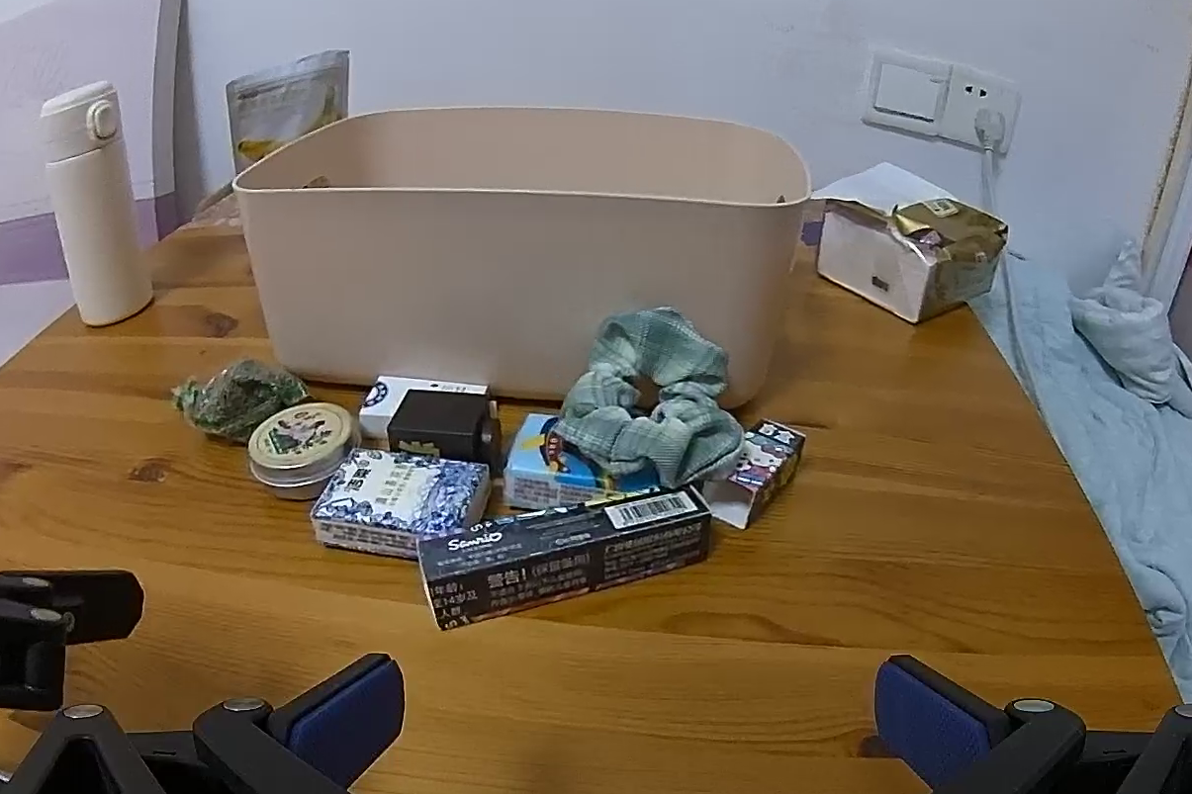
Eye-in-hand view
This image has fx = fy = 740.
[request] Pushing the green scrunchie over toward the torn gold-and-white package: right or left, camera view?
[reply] Right.
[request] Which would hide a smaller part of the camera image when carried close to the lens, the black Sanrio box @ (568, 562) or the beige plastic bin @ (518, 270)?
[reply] The black Sanrio box.
